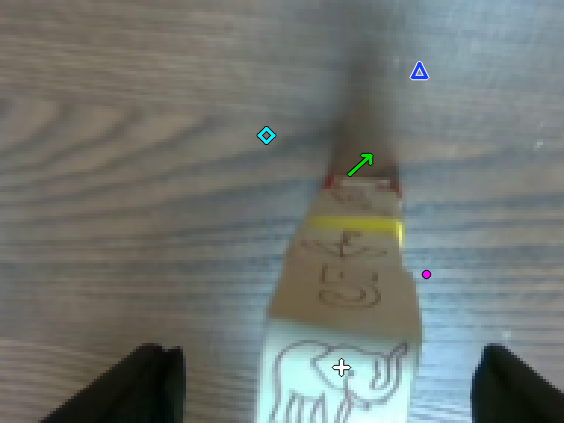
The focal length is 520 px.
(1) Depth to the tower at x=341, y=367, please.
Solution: 10.3 centimetres
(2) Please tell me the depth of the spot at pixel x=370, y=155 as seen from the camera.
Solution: 20.5 centimetres
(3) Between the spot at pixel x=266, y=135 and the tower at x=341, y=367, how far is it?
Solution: 12.5 centimetres
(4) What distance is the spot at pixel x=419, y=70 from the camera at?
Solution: 19.2 centimetres
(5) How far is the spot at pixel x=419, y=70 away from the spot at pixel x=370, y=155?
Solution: 3.8 centimetres
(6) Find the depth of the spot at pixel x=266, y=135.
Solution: 21.1 centimetres
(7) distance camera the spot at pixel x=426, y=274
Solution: 21.6 centimetres
